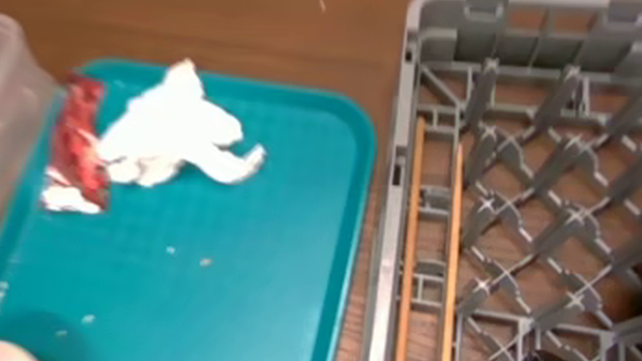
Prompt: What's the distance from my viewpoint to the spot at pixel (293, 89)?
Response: 52.8cm

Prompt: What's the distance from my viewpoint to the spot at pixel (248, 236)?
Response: 49.3cm

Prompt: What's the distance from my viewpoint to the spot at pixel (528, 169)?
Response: 49.1cm

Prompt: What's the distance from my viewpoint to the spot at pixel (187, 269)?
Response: 48.4cm

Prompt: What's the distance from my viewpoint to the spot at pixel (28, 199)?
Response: 50.9cm

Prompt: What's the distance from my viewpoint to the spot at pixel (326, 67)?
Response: 55.8cm

